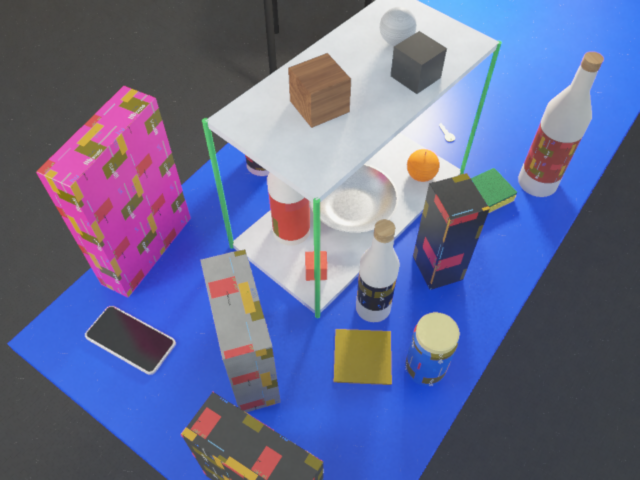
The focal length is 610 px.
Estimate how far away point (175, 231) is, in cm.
112.0
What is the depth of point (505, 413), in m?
1.646
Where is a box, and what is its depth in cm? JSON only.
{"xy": [241, 330], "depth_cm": 79.5}
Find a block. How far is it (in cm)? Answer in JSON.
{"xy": [418, 62], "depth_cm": 84.8}
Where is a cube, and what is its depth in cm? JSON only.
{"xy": [319, 89], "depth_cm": 80.3}
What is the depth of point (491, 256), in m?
1.106
